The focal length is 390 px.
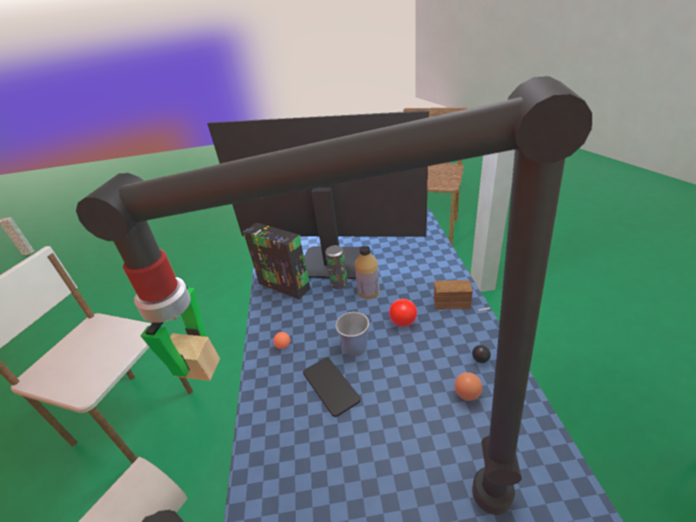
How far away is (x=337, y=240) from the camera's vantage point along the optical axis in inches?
48.54

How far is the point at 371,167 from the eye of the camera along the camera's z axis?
0.34m

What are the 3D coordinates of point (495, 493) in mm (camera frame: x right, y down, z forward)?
(248, 392, 663)

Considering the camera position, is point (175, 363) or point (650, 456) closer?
point (175, 363)

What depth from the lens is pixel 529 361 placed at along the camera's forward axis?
1.544 ft

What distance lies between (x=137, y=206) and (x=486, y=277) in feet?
7.20

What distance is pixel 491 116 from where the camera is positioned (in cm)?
31.1

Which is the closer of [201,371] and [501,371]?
[501,371]

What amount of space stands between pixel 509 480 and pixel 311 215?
85.7 cm

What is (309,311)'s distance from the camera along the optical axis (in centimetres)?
114.1

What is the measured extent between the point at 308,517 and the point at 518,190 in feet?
2.21

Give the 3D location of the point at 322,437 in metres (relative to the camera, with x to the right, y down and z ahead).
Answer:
(-0.054, 0.370, 0.828)

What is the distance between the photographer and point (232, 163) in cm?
37.1

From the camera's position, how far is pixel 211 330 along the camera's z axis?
2.36 meters

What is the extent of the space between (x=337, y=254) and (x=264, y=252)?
212mm

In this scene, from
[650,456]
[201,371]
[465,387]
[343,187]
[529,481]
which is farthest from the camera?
[650,456]

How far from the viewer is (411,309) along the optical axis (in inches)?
40.28
